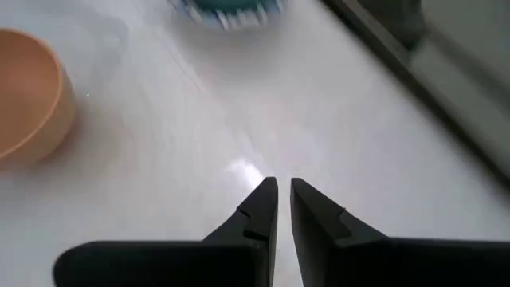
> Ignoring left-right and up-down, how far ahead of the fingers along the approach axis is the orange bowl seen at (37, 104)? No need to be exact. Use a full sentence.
Moving straight along its axis, the tool tip reaches the level of the orange bowl seen at (37, 104) after 0.20m.
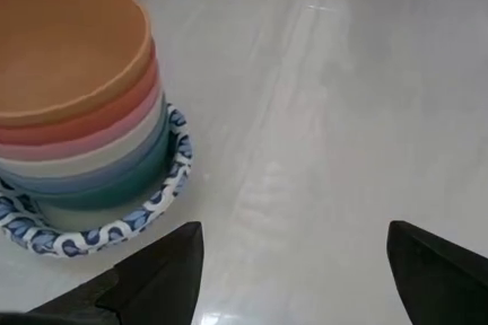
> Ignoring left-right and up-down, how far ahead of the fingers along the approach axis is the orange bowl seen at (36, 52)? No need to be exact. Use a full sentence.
Moving straight along its axis, the tool tip reaches the level of the orange bowl seen at (36, 52) after 0.24m.
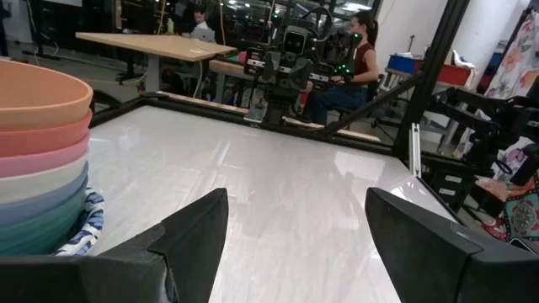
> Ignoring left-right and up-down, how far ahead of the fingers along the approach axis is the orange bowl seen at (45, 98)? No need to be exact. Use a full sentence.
Moving straight along its axis, the tool tip reaches the level of the orange bowl seen at (45, 98) after 0.17m.
